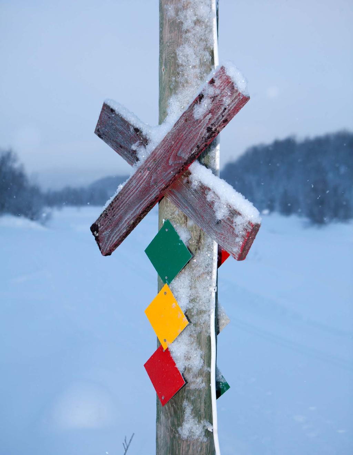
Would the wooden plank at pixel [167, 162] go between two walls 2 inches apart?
Nope.

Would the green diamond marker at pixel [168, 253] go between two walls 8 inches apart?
Yep.

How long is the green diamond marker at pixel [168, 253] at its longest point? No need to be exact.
close to 5 inches

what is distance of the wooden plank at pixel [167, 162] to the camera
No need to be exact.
39 inches.

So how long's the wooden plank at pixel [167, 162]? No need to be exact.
It's 17 inches long.

